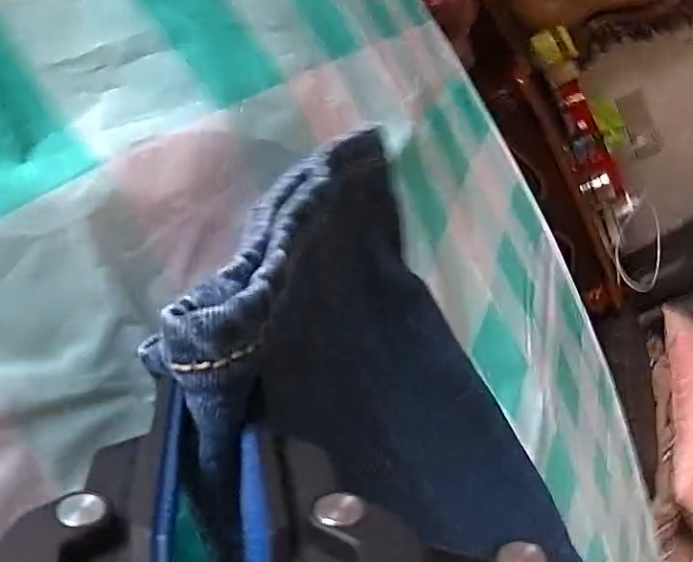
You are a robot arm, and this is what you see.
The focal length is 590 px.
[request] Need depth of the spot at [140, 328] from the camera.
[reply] 0.133 meters
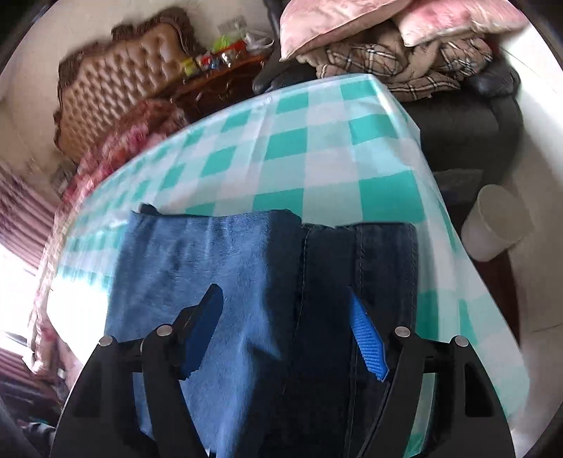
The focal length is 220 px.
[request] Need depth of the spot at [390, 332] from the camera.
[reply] 0.067 meters
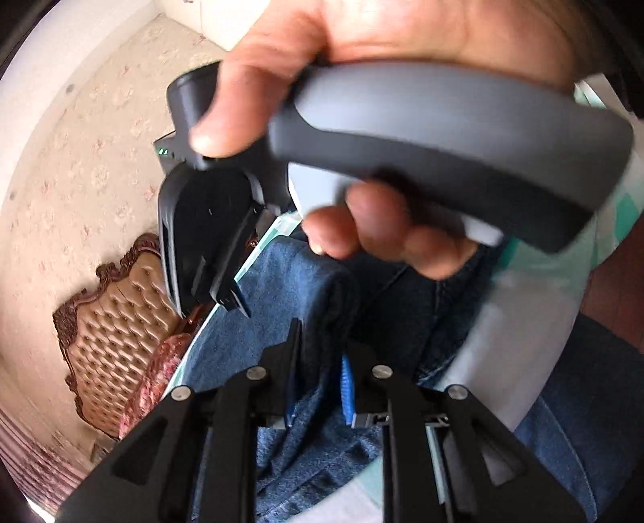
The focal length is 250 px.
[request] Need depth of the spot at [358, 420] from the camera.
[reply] 0.066 meters
